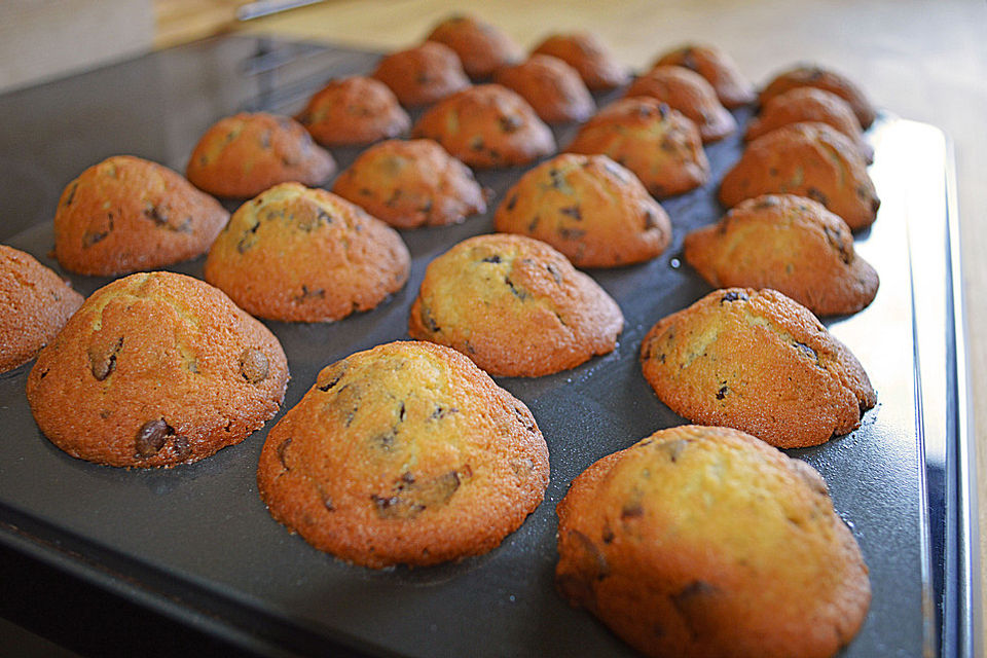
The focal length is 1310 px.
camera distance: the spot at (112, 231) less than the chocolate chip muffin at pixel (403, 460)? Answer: no
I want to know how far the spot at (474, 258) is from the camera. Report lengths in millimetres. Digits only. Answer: 290
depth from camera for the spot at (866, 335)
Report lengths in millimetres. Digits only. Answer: 297
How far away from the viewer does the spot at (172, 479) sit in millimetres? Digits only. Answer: 246
